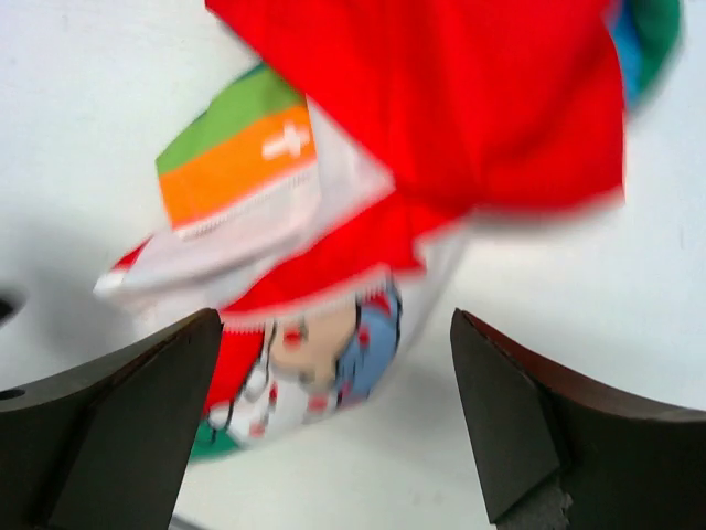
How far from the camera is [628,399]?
0.076 meters

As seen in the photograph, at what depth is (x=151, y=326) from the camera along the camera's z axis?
35.8 centimetres

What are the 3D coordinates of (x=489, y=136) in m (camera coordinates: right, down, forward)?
(0.068, -0.067, 0.214)

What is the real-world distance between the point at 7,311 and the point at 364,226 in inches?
8.14

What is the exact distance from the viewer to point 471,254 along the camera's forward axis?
289 millimetres

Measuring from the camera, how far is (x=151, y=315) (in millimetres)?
357

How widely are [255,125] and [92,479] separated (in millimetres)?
249

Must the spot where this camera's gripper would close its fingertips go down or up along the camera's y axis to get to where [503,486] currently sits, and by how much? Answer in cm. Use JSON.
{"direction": "down", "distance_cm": 3.4}

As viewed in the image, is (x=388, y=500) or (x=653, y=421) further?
(x=388, y=500)

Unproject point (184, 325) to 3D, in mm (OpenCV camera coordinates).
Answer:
(-48, 15, 123)

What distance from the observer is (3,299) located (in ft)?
0.783

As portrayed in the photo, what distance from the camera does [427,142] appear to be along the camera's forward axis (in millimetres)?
230

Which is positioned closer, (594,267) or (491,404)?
(491,404)

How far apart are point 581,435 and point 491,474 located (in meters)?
0.049

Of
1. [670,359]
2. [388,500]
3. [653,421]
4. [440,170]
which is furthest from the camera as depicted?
[388,500]

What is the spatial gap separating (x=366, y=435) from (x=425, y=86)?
0.240 m

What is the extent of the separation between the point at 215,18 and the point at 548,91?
24.9 cm

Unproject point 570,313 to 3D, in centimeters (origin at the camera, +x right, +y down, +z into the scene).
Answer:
(14.1, 2.7, 27.8)

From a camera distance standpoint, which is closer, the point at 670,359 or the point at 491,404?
the point at 491,404

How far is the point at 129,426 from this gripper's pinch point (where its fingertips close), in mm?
74

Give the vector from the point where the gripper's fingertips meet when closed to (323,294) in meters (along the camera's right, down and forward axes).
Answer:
(-0.011, -0.003, 0.111)

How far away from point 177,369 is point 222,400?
19.7cm

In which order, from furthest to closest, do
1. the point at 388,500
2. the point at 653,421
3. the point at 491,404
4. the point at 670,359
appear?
the point at 388,500, the point at 670,359, the point at 491,404, the point at 653,421

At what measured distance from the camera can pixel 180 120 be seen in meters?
0.335

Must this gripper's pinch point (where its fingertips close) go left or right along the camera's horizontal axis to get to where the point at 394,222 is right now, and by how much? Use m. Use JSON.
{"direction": "right", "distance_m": 0.030}

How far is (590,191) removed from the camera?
8.78 inches

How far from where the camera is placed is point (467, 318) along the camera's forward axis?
135mm
